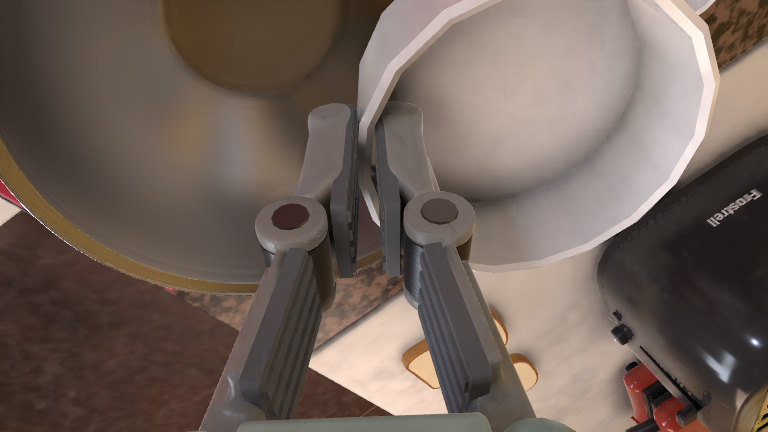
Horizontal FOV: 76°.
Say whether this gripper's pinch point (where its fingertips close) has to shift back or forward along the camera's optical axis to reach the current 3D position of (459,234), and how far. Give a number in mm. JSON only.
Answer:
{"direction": "back", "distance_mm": 38}

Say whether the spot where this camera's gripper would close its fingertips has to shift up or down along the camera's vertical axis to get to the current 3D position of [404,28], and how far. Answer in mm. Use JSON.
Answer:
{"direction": "up", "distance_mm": 33}

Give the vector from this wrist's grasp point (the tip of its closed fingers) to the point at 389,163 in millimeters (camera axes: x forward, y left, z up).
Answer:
(-19, -6, -1)

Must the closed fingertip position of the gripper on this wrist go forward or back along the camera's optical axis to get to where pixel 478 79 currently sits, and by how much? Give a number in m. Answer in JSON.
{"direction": "forward", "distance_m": 0.020}

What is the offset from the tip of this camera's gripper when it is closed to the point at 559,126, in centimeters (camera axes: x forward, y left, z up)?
(3.5, -6.5, 1.8)

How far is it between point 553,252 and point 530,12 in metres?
0.078

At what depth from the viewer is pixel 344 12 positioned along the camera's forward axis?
0.251 metres

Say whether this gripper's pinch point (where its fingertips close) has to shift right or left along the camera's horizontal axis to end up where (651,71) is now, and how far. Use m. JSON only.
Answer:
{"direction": "right", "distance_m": 0.086}

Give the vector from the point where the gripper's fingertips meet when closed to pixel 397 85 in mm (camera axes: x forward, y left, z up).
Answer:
(19, -9, 28)

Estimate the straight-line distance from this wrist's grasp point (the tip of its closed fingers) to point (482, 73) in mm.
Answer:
51

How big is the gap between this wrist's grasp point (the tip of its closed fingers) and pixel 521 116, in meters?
0.063

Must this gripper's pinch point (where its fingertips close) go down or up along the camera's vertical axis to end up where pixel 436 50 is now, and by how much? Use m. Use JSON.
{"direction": "up", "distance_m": 0.036}

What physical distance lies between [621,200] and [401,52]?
0.311ft

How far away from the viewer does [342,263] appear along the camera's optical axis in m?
0.118

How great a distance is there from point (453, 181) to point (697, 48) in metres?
0.085

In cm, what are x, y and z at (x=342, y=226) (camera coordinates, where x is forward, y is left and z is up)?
(11.0, 0.9, -0.2)

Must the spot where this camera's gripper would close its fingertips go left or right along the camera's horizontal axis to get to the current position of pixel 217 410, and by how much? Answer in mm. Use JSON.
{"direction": "left", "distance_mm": 22}

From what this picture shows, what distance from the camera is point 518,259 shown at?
0.170m

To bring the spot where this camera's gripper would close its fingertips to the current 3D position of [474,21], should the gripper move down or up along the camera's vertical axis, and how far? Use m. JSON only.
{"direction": "up", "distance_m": 0.043}

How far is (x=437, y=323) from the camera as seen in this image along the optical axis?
0.303ft
